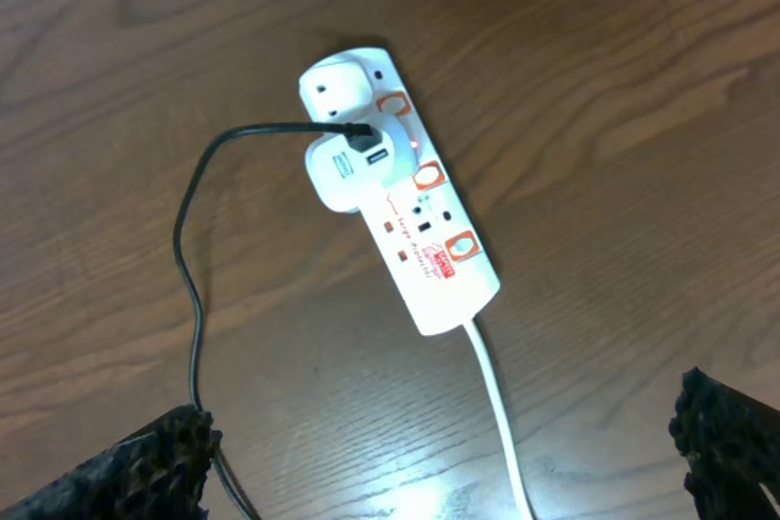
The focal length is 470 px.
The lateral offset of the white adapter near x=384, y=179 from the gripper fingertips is 2.5 cm to the left.
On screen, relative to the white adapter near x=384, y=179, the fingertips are lower.
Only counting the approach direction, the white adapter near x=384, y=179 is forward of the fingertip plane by 21.4 cm.
